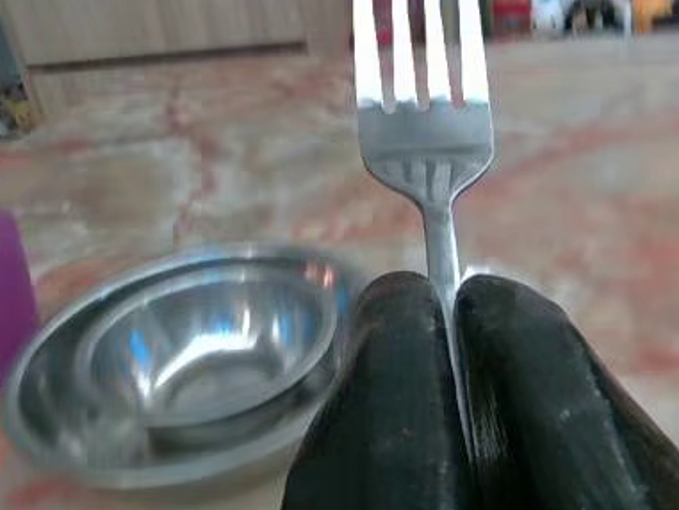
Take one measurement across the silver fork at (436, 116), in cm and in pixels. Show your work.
True size ≈ 2.4 cm
Edge pixels: (359, 125), (490, 111)
Size in pixels = √((490 - 359)² + (125 - 111)²) = 132 px
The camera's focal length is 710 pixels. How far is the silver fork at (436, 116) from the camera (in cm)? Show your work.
Distance from the camera = focal length × true size / size in pixels = 710 × 2.4 / 132 = 12.9 cm
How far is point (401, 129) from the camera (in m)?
0.127
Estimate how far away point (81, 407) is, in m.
0.318
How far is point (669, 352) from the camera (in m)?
0.373
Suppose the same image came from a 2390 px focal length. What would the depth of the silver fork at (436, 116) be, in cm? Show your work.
Distance from the camera = focal length × true size / size in pixels = 2390 × 2.4 / 132 = 43.5 cm
